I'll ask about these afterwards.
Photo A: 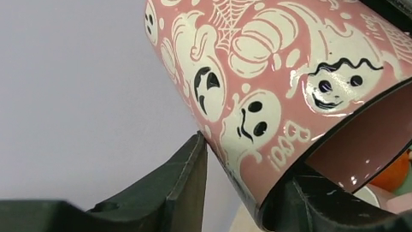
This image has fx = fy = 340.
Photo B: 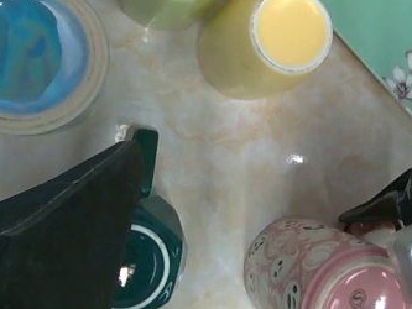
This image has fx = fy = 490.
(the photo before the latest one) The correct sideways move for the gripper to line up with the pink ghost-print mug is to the right.
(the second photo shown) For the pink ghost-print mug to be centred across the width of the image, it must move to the left.
